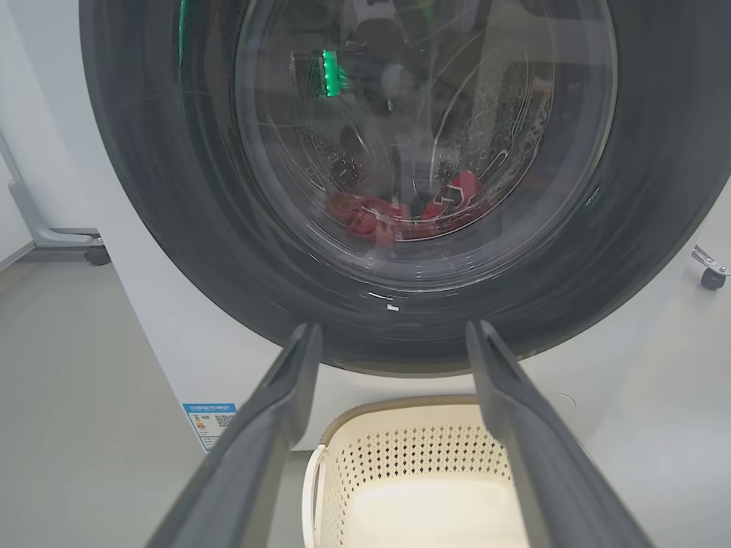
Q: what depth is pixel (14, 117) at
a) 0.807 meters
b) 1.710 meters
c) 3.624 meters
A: a)
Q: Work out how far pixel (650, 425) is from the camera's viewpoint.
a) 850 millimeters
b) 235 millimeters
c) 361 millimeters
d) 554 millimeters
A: d)
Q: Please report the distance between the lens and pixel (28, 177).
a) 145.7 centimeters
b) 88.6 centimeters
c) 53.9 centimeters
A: b)
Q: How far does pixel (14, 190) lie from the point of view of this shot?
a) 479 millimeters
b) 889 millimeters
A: b)
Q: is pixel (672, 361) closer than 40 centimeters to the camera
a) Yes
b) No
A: b)
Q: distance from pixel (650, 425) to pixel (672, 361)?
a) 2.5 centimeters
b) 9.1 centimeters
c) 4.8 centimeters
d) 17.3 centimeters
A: d)
